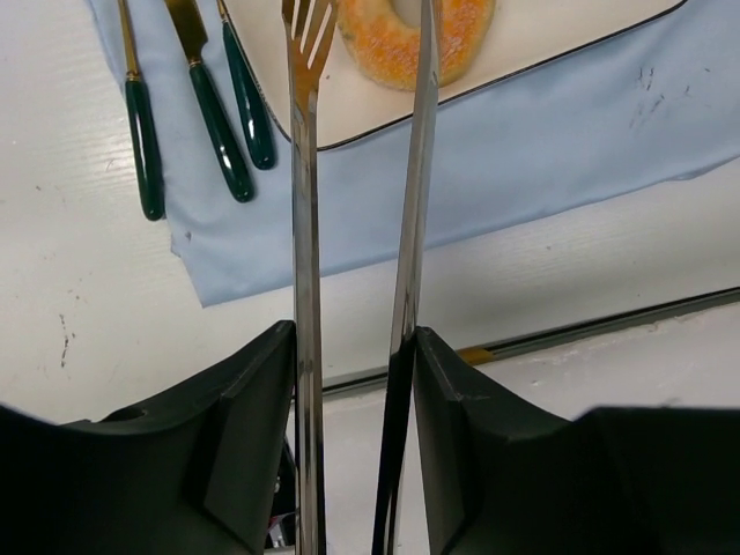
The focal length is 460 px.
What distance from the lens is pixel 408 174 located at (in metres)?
0.285

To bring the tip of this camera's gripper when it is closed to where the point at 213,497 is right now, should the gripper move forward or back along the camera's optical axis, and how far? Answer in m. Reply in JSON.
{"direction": "back", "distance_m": 0.076}

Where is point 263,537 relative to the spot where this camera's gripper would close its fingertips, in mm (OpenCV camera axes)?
(-20, 45, -41)

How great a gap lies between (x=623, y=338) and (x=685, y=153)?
133mm

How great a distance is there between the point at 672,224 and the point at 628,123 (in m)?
0.081

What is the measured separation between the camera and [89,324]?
30.7 cm

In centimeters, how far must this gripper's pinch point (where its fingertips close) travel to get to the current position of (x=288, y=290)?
16.6

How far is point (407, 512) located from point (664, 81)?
14.10 inches

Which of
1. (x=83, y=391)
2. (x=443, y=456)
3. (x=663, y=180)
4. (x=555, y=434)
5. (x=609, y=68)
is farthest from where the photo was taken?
(x=83, y=391)

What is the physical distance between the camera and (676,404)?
353 mm

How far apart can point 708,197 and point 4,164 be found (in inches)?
18.01

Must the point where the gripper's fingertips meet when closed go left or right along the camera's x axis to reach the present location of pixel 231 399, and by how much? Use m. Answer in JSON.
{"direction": "left", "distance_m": 0.019}

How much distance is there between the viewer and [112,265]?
29.6cm

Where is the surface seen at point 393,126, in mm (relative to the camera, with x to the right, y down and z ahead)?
(14, -94, 276)

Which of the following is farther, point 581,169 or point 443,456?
point 581,169

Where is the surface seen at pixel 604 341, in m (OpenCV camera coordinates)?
(0.173, 0.044, 0.333)

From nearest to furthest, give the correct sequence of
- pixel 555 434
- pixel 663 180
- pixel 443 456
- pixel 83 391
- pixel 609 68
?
pixel 555 434 < pixel 443 456 < pixel 609 68 < pixel 663 180 < pixel 83 391

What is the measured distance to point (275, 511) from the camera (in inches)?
13.94

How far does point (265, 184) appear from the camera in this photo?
0.285 metres

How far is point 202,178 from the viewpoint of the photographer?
0.280 m

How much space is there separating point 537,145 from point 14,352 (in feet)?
1.231

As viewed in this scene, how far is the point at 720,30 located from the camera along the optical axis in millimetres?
275

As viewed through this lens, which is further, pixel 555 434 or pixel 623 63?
pixel 623 63

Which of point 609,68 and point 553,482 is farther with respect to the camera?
point 609,68

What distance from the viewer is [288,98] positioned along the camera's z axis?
24.9 centimetres

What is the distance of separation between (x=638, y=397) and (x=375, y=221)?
0.816 feet

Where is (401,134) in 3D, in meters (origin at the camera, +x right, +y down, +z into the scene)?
(0.019, -0.090, 0.278)
